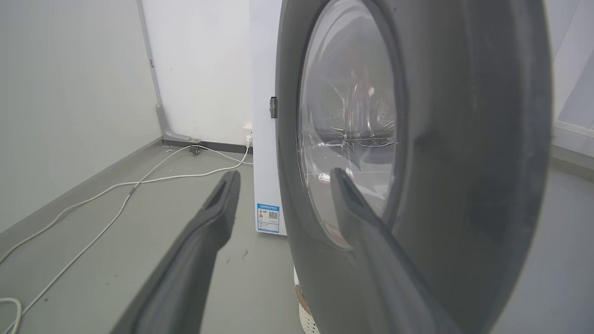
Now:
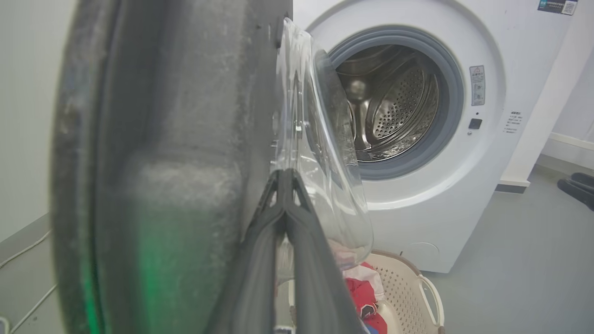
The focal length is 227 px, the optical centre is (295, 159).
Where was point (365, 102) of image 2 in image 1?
[368, 88]
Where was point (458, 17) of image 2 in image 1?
out of view
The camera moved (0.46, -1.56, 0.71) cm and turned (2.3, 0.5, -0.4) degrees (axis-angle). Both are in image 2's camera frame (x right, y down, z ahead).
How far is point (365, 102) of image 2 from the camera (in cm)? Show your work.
Same point in image 1: (368, 88)
Lens distortion: small
Without the rotation = (368, 88) rotated by (-2.3, -0.5, 0.4) degrees = (365, 99)
Parallax in y = 99 - 102 = -3 px, too small to triangulate
Depth ≈ 85.6 cm
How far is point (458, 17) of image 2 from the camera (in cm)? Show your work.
Same point in image 1: out of view, so can't triangulate
Depth ≈ 40.4 cm
